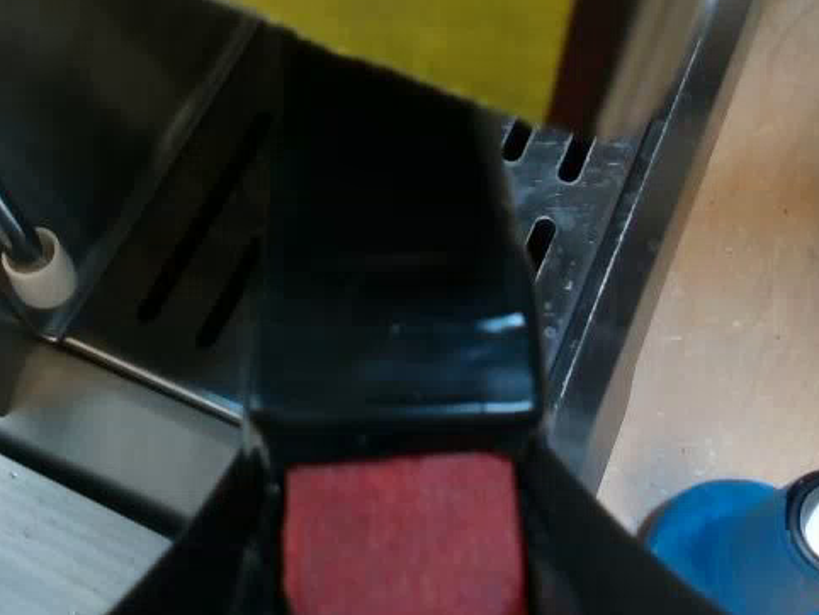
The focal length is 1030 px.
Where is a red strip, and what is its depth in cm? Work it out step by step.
Location: (403, 546)
Endpoints: (285, 560), (522, 551)
Apparent size = sqrt((522 - 285)^2 + (560 - 551)^2) = 237 px
Physical size: about 2.0 cm
Distance = focal length * physical size / apparent size = 1030 * 2.0 / 237 = 8.7 cm
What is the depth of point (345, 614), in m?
0.08
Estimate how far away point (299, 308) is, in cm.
9.0
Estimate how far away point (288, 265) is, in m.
0.09
